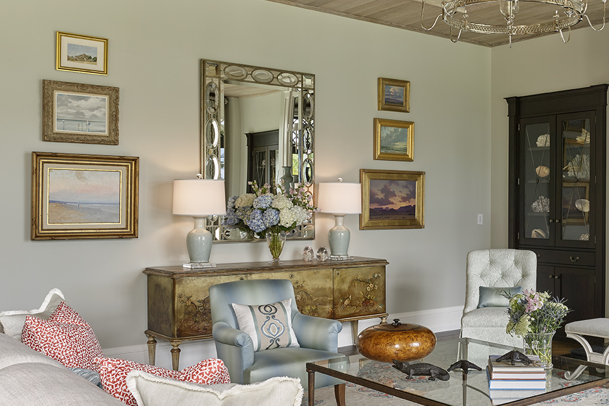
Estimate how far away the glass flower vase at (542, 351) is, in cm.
346.1
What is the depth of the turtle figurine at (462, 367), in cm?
337.3
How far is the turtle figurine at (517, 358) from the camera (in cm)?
321.9
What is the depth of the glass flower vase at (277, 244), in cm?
548.8
